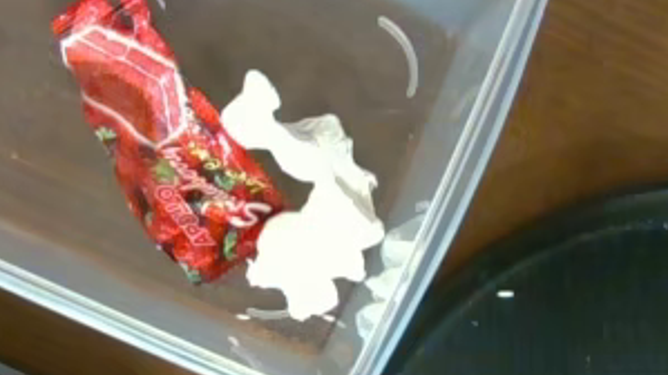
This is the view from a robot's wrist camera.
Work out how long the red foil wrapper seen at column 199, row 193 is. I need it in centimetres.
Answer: I make the red foil wrapper seen at column 199, row 193 about 12.9 cm.
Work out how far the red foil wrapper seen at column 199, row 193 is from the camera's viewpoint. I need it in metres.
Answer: 0.312 m from the camera.
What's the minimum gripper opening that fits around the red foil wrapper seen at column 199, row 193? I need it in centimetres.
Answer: About 4.6 cm, judging by the image.
